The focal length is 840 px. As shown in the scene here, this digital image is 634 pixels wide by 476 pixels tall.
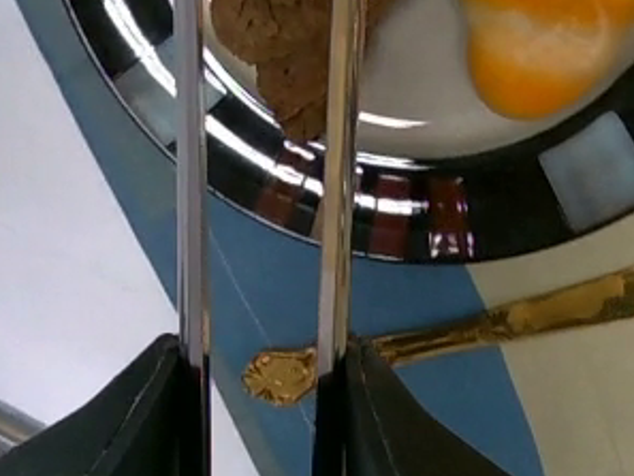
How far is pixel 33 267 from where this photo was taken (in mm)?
347

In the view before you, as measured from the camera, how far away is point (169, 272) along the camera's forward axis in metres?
0.328

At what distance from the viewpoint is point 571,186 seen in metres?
0.252

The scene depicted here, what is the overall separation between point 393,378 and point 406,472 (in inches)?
1.45

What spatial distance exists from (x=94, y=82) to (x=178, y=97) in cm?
5.4

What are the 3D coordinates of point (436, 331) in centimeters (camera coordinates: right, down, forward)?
(4.4, 3.5, 30.8)

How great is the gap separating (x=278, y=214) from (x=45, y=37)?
0.107 m

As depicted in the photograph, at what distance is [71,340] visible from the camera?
0.359 m

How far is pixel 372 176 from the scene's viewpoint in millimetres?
272

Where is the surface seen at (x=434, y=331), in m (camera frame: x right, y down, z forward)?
(0.043, 0.035, 0.308)

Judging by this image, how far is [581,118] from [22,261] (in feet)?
0.751

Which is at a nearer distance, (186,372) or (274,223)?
(186,372)

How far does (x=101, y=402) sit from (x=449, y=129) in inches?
7.05

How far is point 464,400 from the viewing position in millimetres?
318

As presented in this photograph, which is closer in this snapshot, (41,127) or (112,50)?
(112,50)

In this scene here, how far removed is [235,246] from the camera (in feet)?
1.035

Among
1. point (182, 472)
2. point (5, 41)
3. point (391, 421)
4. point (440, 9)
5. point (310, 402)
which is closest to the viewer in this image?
point (391, 421)

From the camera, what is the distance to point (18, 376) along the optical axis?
0.378 m

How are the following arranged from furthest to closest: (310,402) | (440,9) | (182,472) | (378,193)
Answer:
(310,402) > (378,193) > (440,9) > (182,472)

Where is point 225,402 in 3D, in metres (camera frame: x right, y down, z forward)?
(-0.039, 0.069, 0.351)

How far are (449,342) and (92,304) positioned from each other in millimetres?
148

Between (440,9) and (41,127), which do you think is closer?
(440,9)

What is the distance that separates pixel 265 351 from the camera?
0.332 meters
